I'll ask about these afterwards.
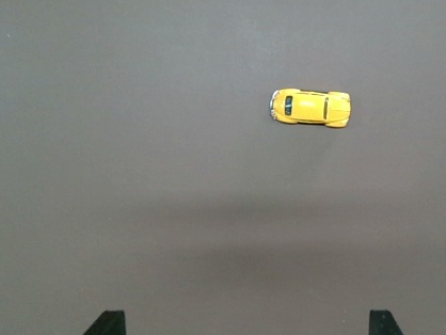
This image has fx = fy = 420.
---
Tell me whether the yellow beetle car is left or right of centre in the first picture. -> right
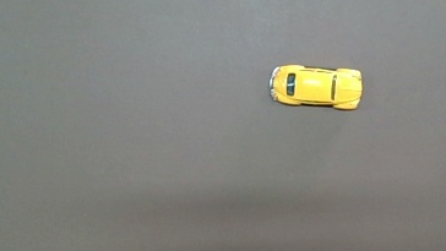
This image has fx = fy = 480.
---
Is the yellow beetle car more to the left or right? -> right
